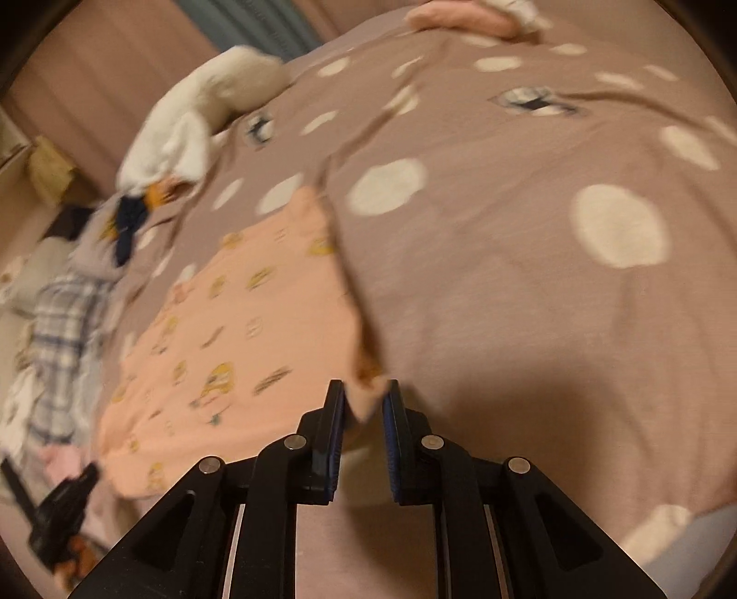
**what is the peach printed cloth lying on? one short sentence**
it's lying on a brownish-pink cover with white spots.

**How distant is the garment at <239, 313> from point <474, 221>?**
0.182 m

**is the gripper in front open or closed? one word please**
open

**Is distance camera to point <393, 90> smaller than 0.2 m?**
no

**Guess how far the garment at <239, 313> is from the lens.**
0.207 m

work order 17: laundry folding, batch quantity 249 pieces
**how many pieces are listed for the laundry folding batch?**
249 pieces

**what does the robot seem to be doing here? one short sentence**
it seems to be handling or folding a piece of clothing on a bed.

